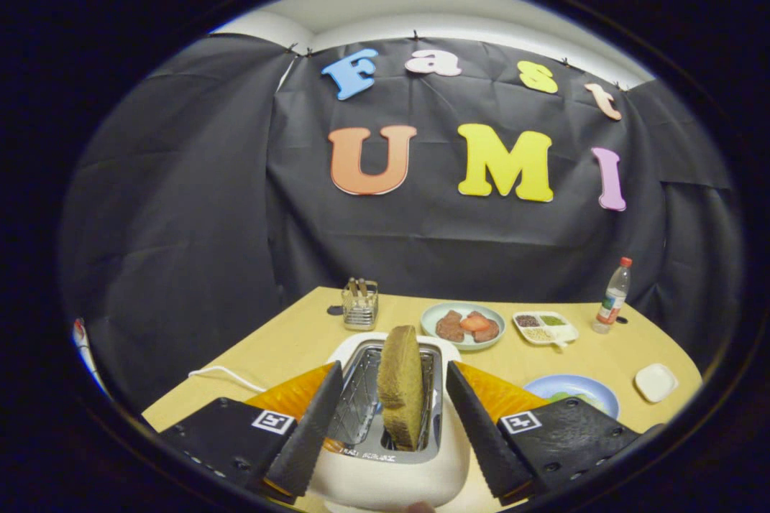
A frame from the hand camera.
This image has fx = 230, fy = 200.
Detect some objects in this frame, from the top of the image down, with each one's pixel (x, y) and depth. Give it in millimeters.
1. yellow letter: [528, 158]; 680 mm
2. orange letter: [346, 174]; 763 mm
3. metal utensil holder: [360, 311]; 501 mm
4. brown meat piece: [448, 328]; 508 mm
5. white divided tray: [561, 336]; 434 mm

